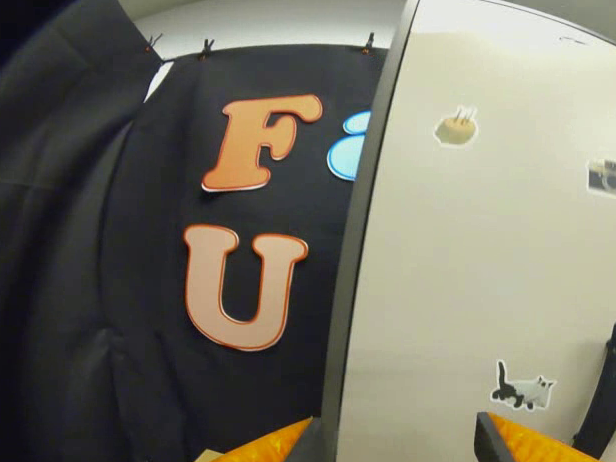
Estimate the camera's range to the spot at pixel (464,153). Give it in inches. 11.2 inches
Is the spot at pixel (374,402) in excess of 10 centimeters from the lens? yes
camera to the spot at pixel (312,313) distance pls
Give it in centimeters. 75.5 centimeters
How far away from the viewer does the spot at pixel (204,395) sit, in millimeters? 802 millimeters
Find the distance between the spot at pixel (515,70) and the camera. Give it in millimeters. 290 millimeters
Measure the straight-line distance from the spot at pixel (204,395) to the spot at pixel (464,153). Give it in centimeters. 94.1 centimeters
